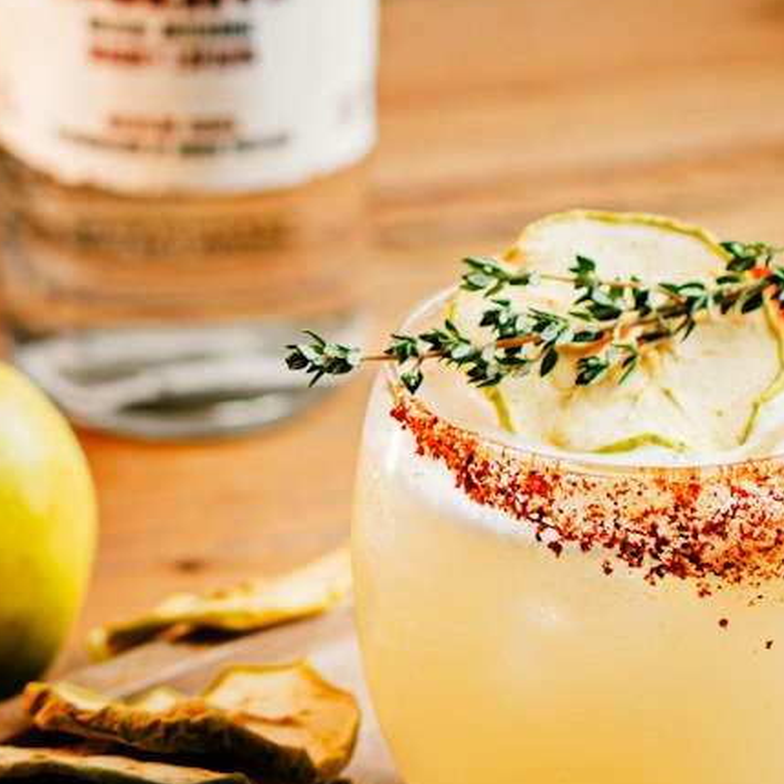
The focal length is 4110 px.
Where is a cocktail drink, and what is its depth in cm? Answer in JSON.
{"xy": [651, 636], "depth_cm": 63.4}
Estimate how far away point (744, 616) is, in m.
0.634
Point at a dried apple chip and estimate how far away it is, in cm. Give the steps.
Pixel: (218, 720)
Endpoints: (24, 704), (359, 730)
Apparent size = √((359 - 24)² + (730 - 704)²) = 336 px
Physical size ≈ 5.6 cm
Distance = focal length × physical size / apparent size = 4110 × 5.6 / 336 = 68.5 cm
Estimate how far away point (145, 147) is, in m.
0.857
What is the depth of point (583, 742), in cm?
64.1
